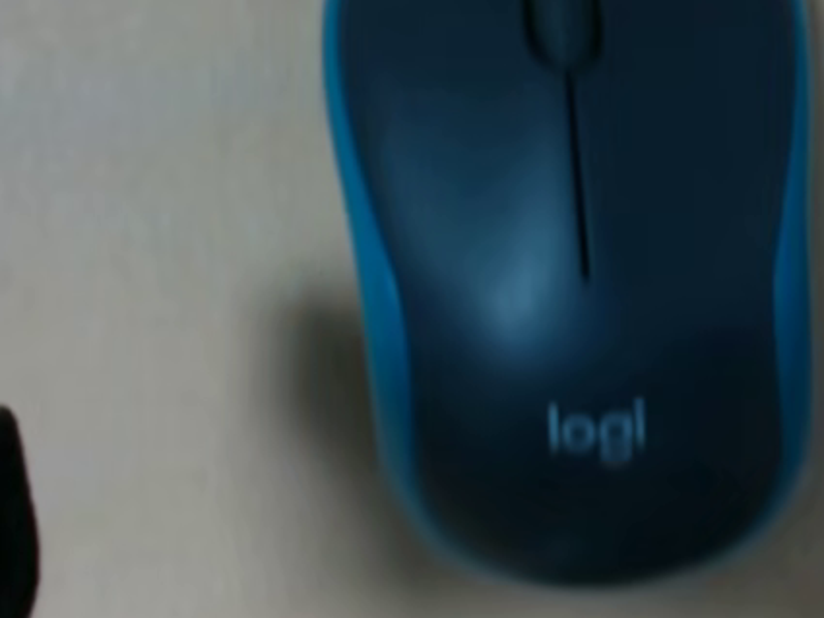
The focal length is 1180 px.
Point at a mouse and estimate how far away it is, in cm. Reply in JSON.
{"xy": [569, 84], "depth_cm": 13.4}
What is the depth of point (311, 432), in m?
0.177
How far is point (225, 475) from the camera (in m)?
0.179
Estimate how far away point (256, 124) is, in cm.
16.9
